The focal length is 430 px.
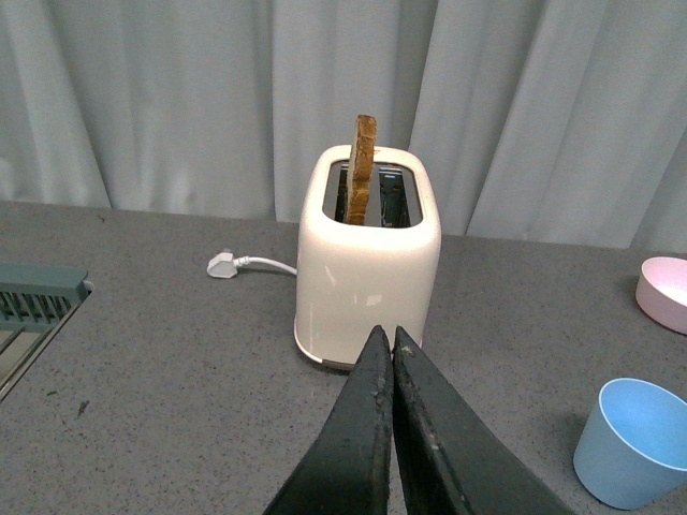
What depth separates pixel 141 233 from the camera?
639 millimetres

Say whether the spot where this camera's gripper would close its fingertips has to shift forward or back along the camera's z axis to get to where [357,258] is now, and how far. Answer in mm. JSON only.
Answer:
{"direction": "forward", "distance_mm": 256}

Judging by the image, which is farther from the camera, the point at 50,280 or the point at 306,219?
the point at 50,280

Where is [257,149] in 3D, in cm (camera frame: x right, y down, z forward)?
(-12.8, -17.0, 63.7)

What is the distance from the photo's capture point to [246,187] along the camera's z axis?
2.212 ft

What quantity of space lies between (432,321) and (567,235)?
12.41 inches

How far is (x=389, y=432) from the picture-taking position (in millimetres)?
70

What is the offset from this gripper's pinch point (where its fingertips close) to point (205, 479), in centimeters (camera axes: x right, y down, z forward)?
(-12.1, 15.5, 24.1)

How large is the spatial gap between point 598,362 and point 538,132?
0.305 m

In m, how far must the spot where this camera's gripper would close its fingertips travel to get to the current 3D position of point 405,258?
0.261

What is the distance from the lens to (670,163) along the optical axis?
0.615m

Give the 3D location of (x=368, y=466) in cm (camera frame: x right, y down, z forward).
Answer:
(0.4, 2.9, 6.1)

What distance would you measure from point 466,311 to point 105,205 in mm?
592

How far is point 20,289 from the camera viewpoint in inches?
20.73

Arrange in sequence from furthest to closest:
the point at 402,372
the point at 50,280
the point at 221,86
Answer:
the point at 221,86 → the point at 50,280 → the point at 402,372

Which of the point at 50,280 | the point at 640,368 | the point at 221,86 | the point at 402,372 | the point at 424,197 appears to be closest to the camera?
the point at 402,372

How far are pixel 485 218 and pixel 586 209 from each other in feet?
0.493

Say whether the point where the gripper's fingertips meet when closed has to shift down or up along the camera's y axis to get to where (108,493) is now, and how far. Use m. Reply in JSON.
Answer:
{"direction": "down", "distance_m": 0.160}

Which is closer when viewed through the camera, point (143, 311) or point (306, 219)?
point (306, 219)

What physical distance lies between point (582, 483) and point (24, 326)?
2.111 ft

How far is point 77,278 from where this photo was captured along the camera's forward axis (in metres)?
0.538

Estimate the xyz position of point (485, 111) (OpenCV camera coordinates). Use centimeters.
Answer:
(19.5, -20.9, 58.3)

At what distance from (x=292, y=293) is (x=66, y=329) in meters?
0.256

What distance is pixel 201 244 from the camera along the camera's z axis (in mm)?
625

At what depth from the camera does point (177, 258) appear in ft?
1.941

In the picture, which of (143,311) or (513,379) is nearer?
(513,379)

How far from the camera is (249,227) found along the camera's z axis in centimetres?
66.9
